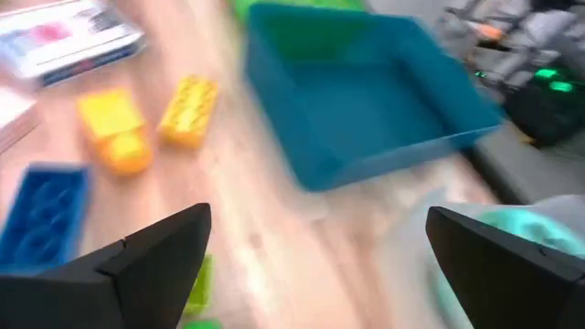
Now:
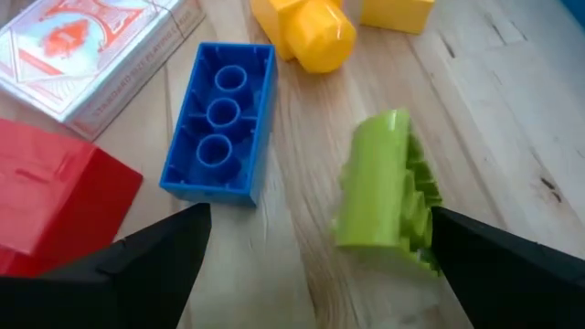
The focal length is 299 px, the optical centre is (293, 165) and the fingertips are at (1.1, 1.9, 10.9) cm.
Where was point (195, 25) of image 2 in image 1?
[28, 130]
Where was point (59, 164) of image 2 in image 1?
out of view
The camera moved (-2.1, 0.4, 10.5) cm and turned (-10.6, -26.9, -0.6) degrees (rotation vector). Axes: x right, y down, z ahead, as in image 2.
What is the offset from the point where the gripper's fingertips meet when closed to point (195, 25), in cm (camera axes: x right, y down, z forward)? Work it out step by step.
Same point in image 1: (28, 130)
Lens distortion: small
Without the rotation = (28, 130) rotated by (10.6, 26.9, 0.6) degrees = (211, 85)
Disparity in y = 85 − 25 = 60 px
Pixels from centre = 85 − 165 = -80 px
Depth = (focal length × move down − pixels from centre × move ahead) / disparity = (299 × 0.4 − (-80) × 10.5) / 60 = (119.6 − (-840)) / 60 = 959.6 / 60 = 16.0 cm
Right of the camera = (x − centre x) × depth / focal length = (195 − 293) × 16.0 / 299 = -5.2 cm
Down from the camera = (y − centre y) × depth / focal length = (25 − 165) × 16.0 / 299 = -7.5 cm
From the fingertips = (right, down, depth) − fingertips = (-5.2, -7.5, 16.0) − (1.1, 1.9, 10.9) = (-6.3, -9.4, 5.1) cm
If I closed now, would that point be between the fingertips? no
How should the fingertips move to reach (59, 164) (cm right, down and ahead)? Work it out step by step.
Same point in image 1: out of view, so can't triangulate
Depth by eye ≈ 10.0 cm
Right of the camera = (x − centre x) × depth / focal length = (59 − 293) × 10.0 / 299 = -7.8 cm
Down from the camera = (y − centre y) × depth / focal length = (164 − 165) × 10.0 / 299 = 0.0 cm
From the fingertips = (right, down, depth) − fingertips = (-7.8, 0.0, 10.0) − (1.1, 1.9, 10.9) = (-8.9, -1.9, -0.9) cm
If I closed now, would that point be between the fingertips? no
